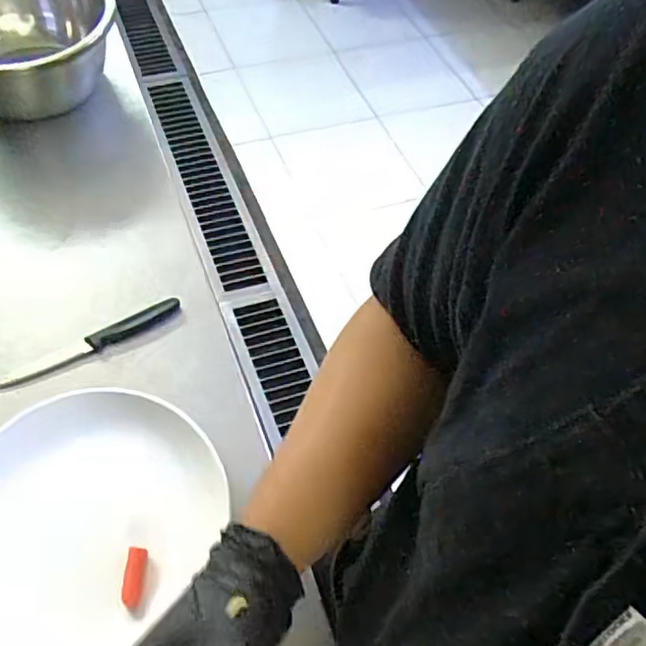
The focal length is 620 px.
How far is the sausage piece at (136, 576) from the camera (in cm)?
49.9
